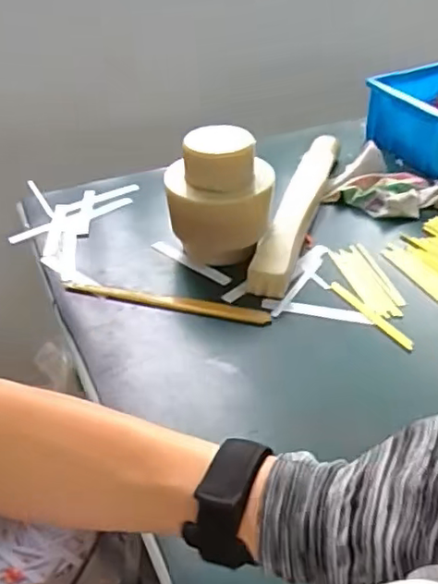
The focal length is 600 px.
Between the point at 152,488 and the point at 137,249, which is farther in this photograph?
the point at 137,249

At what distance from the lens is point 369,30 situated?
5.491 feet

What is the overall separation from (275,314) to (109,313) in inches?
6.40

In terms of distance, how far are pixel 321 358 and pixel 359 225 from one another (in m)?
0.25

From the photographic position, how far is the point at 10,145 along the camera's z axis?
187.9 cm

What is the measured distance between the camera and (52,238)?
690 mm

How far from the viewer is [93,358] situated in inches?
20.98

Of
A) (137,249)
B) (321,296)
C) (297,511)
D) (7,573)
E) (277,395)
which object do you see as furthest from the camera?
(7,573)

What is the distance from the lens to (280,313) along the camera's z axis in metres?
0.58

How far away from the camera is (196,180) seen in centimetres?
59.3

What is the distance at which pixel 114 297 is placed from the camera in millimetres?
600

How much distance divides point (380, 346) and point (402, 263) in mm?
137

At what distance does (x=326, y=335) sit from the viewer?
558mm

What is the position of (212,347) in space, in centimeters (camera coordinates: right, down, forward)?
(-0.8, 5.3, 55.0)

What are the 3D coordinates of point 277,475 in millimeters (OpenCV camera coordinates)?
(27, 88, 284)

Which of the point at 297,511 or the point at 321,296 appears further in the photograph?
the point at 321,296

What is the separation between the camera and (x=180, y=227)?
2.016 feet

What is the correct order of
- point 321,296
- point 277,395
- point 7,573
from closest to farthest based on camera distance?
point 277,395 < point 321,296 < point 7,573

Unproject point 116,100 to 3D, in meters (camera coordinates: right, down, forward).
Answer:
(-0.319, -0.581, 1.846)

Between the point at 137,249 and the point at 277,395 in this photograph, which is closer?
the point at 277,395

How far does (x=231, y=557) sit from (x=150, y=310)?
32.5 cm

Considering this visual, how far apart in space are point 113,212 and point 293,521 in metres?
0.53

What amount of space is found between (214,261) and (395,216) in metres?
0.23
